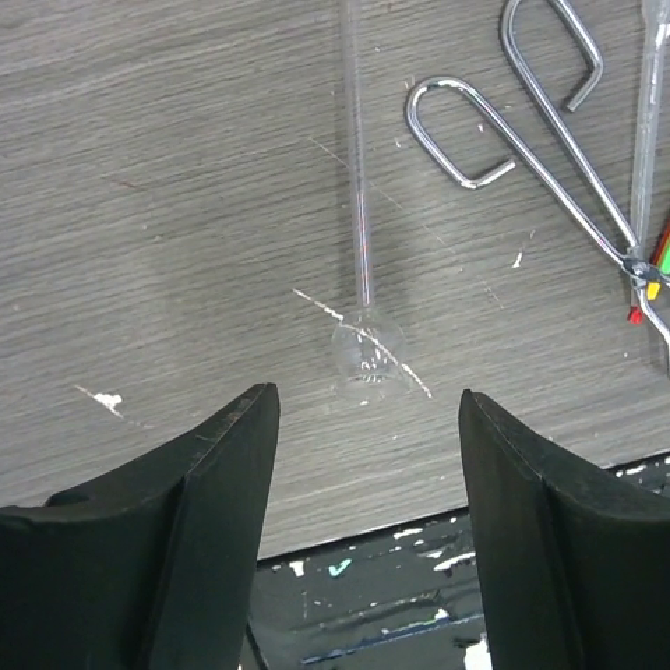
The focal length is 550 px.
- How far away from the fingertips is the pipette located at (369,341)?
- 3.8 in
